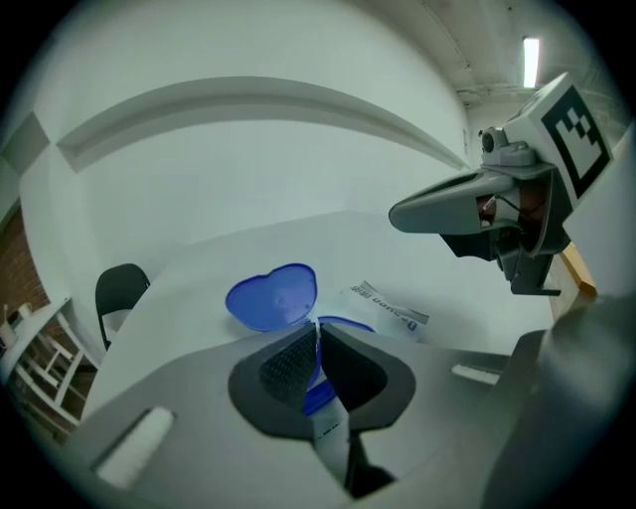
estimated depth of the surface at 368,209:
1085 millimeters
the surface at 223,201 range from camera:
626 millimeters
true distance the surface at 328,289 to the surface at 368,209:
1000 millimeters
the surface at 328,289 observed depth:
237 millimeters
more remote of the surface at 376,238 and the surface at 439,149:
the surface at 439,149
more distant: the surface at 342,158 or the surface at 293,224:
the surface at 342,158
